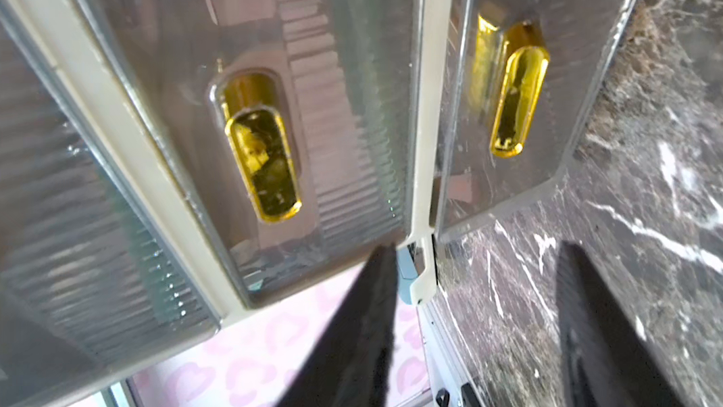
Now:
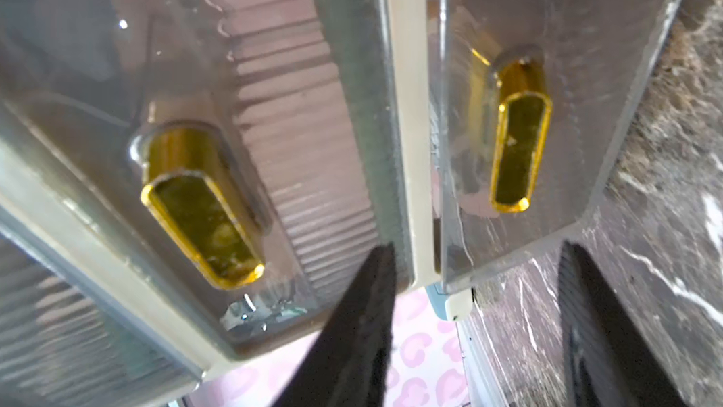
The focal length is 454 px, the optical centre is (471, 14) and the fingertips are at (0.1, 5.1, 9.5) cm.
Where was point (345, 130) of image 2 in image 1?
[371, 87]
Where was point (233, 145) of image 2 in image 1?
[288, 91]
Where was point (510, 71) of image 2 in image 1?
[515, 30]
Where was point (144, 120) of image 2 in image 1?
[216, 70]
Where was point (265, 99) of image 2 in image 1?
[308, 54]
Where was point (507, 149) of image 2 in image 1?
[509, 97]
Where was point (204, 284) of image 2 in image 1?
[248, 221]
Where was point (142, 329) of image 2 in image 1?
[182, 268]
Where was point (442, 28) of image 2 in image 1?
out of view
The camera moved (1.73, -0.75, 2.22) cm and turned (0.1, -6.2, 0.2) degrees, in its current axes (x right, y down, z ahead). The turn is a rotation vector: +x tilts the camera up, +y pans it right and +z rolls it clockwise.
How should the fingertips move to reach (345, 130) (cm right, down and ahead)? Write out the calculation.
In image 1: (371, 87)
Lens distortion: small
With the camera's turn undone = (371, 87) rotated by (-0.1, 6.2, -0.2) degrees = (422, 87)
Disparity in x = 422 − 345 = 77 px
Pixels from centre = 422 − 471 = -49 px
Depth = (focal length × move right − pixels from centre × move ahead) / disparity = (454 × 1.73 − (-49) × 2.22) / 77 = (785.42 − (-108.78)) / 77 = 894.2 / 77 = 11.6 cm
Right of the camera ≈ -3.2 cm
Down from the camera ≈ 2.8 cm
Offset = (right, down, depth) − fingertips = (-3.2, 2.8, 11.6) − (0.1, 5.1, 9.5) = (-3.3, -2.3, 2.1) cm
Would closing now pinch that exact spot? no
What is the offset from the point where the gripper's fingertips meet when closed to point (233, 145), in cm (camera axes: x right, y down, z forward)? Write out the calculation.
In image 1: (288, 91)
Lens distortion: small
With the camera's turn undone = (288, 91) rotated by (-0.1, 6.2, -0.2) degrees = (343, 90)
Disparity in x = 343 − 233 = 110 px
Pixels from centre = 343 − 471 = -128 px
Depth = (focal length × move right − pixels from centre × move ahead) / disparity = (454 × 1.73 − (-128) × 2.22) / 110 = (785.42 − (-284.16)) / 110 = 1069.58 / 110 = 9.7 cm
Right of the camera ≈ -5.1 cm
Down from the camera ≈ 2.6 cm
Offset = (right, down, depth) − fingertips = (-5.1, 2.6, 9.7) − (0.1, 5.1, 9.5) = (-5.2, -2.5, 0.2) cm
Would closing now pinch that exact spot? no
